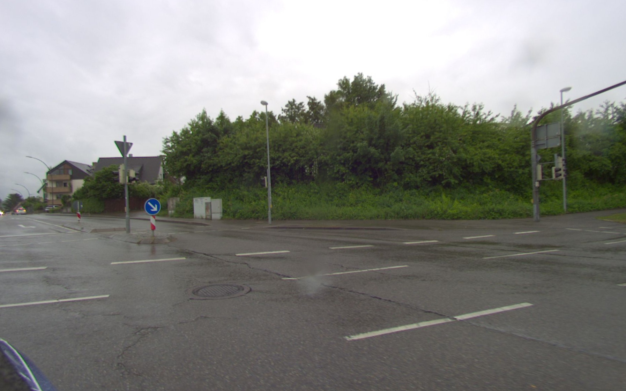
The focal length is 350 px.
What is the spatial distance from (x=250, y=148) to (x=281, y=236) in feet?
46.6

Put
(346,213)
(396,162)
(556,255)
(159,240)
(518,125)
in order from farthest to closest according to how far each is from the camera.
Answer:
(518,125)
(396,162)
(346,213)
(159,240)
(556,255)

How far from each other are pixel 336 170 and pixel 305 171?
2342mm

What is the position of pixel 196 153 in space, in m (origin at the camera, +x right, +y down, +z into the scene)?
(-10.75, -3.76, 31.67)

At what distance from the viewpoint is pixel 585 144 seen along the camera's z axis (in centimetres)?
2968

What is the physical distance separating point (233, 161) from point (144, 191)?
68.3 ft

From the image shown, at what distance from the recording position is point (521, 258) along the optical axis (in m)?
9.14

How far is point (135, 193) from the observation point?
4116cm

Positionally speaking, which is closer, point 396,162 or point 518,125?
point 396,162

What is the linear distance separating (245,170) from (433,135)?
1443cm

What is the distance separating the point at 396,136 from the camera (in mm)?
24482

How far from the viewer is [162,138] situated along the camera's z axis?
32.9m

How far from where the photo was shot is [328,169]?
26253 mm

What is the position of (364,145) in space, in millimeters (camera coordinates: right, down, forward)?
(3545, -3358, 24049)

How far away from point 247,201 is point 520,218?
18252 millimetres

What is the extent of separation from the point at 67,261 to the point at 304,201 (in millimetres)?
17096

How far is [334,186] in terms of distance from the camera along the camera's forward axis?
2588 cm

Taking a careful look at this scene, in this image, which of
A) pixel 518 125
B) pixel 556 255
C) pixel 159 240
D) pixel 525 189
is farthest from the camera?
pixel 518 125

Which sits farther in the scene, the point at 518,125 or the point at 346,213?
the point at 518,125

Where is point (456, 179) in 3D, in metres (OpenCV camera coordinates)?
(10.48, -1.18, 25.82)

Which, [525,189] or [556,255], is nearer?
[556,255]

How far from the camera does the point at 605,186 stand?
96.2 ft

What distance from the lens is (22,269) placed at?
7.37 metres
